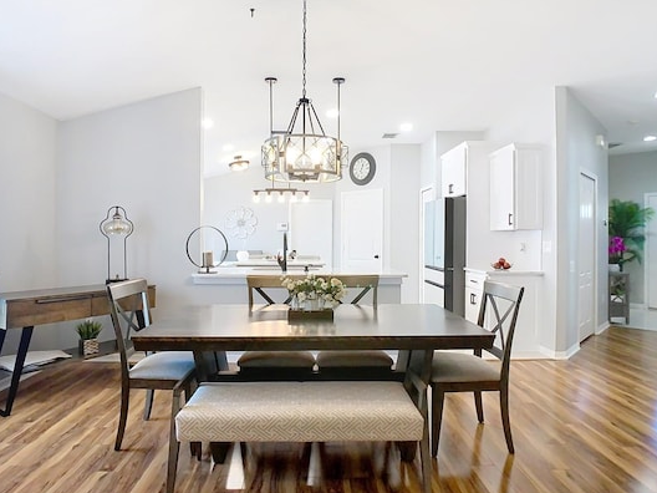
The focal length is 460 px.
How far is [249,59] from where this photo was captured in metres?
3.97

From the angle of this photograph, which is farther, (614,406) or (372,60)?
(372,60)

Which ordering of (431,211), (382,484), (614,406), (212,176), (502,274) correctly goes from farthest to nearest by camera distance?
1. (212,176)
2. (431,211)
3. (502,274)
4. (614,406)
5. (382,484)

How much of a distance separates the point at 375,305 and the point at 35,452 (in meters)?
2.25

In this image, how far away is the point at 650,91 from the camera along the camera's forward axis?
4.92 m

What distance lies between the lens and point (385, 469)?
2417mm

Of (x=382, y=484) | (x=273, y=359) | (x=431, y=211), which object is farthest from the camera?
(x=431, y=211)

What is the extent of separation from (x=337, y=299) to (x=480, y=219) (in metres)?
3.29

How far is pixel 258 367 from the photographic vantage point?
2.84 m

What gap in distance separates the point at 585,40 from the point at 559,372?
282cm

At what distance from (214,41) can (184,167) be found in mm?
1381

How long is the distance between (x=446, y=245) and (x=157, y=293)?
3.32 metres

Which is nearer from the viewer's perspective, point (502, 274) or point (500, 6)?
point (500, 6)

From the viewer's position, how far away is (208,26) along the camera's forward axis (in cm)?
335

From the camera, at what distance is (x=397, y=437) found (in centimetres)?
204

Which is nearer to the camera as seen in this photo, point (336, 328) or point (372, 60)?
point (336, 328)

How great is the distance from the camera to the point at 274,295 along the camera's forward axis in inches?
177

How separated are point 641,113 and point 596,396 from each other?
3.82m

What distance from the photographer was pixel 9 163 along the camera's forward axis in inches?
147

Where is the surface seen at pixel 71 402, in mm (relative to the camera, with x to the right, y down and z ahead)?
(-1901, 1156, 3356)

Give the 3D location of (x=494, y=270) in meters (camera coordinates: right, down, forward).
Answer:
(1.75, 0.26, 4.96)

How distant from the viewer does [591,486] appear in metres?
2.30

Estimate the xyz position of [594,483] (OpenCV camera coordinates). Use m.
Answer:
(1.30, 1.17, 2.33)
